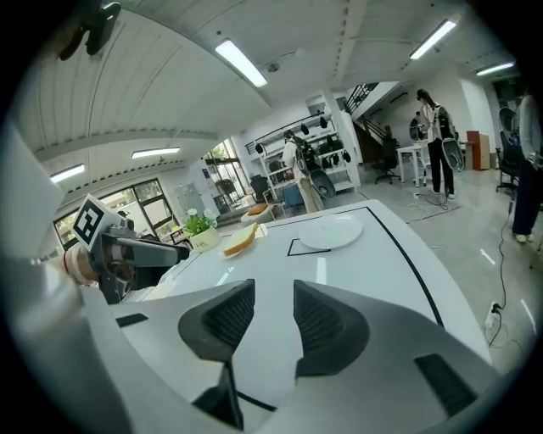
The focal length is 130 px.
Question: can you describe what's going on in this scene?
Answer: a gripper is reaching over a white table that has a plate, a piece of bread or something like it, and a potted plant with white flowers. another robotic gripper with a black and white marker is off to the left. behind the table is a bright, open workspace with a few people standing around, shelves and office chairs.

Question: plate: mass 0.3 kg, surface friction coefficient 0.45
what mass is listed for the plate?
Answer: the plate's mass is listed as 0.3 kg.

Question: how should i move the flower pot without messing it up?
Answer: hold it by the pot rather than the flowers, and keep it upright.

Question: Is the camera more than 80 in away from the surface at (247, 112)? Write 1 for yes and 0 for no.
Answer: 1

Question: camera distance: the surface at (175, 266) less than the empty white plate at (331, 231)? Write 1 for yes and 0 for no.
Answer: 0

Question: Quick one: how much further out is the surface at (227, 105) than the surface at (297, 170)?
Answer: 18.9 in

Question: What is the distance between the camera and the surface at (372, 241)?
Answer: 8.5 in

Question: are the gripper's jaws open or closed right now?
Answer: open

